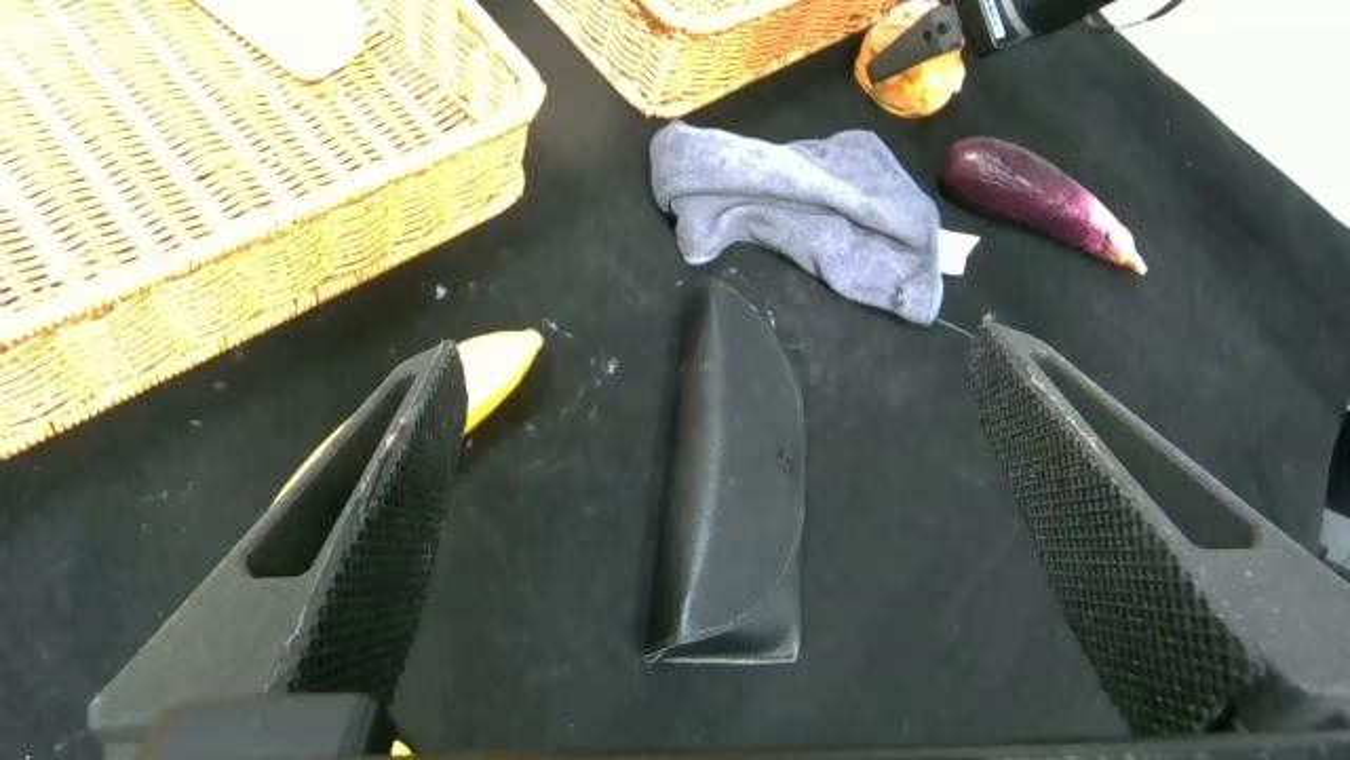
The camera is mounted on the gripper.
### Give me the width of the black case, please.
6 cm

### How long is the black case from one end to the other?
17 cm

